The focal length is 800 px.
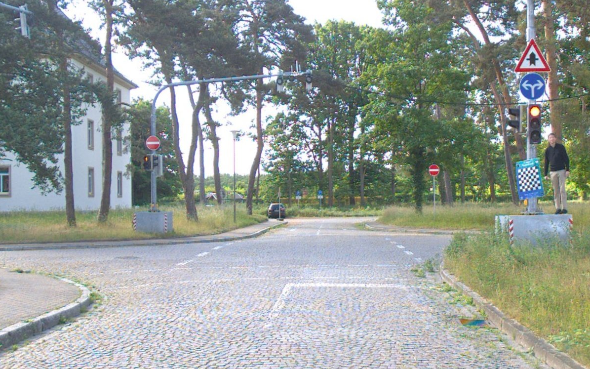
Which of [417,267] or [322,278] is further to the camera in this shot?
[417,267]

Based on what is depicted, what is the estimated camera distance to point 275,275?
54.2 ft

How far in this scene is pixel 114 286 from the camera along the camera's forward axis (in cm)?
1649

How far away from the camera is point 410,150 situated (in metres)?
47.9

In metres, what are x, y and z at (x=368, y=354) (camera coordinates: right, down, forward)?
(0.73, 1.61, 7.87)

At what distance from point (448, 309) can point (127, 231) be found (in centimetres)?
2850

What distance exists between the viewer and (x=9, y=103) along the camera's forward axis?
33.8 m

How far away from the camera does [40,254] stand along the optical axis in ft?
83.8

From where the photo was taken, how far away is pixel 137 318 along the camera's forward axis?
1127 centimetres

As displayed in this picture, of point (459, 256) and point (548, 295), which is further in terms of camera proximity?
point (459, 256)

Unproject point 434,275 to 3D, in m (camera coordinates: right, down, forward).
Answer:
(2.93, 1.83, 16.59)

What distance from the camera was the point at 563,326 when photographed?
27.7 feet

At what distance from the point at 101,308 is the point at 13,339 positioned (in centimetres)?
334

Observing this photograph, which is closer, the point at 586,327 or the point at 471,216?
the point at 586,327

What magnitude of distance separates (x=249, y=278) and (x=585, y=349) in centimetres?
940

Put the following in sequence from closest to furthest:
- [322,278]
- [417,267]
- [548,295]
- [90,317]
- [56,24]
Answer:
[548,295] < [90,317] < [322,278] < [417,267] < [56,24]

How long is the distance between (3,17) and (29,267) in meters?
13.2

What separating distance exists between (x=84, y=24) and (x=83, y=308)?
2667cm

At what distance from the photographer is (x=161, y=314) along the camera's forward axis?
11.2m

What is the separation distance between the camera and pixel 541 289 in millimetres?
9593

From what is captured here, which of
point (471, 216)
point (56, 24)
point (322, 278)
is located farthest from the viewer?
point (471, 216)

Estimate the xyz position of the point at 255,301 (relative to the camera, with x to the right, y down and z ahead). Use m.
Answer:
(-0.60, 1.71, 12.26)

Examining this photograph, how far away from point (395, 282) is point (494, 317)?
4.20m
